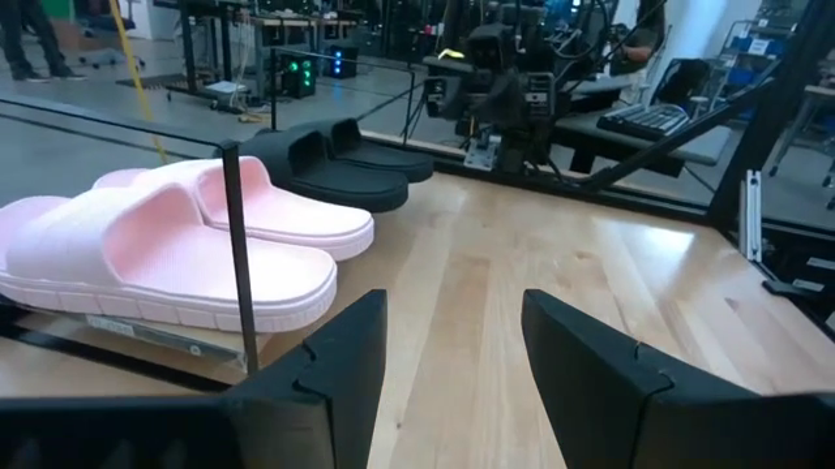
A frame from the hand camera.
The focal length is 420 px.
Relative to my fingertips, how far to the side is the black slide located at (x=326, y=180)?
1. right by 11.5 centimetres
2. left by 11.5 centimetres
2

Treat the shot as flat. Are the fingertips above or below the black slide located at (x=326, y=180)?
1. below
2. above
1

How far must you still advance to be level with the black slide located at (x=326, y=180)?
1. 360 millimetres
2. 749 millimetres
1

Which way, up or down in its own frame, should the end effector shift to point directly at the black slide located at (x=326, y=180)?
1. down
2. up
1

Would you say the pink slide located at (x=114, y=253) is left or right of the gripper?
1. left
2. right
1

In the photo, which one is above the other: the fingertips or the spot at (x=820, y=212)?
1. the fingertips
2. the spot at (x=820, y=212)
2

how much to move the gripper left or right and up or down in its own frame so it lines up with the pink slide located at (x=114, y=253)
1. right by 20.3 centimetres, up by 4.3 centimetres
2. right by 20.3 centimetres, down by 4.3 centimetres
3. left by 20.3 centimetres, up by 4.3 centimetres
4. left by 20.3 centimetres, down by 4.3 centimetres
4

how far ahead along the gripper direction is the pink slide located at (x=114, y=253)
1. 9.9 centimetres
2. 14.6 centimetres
2

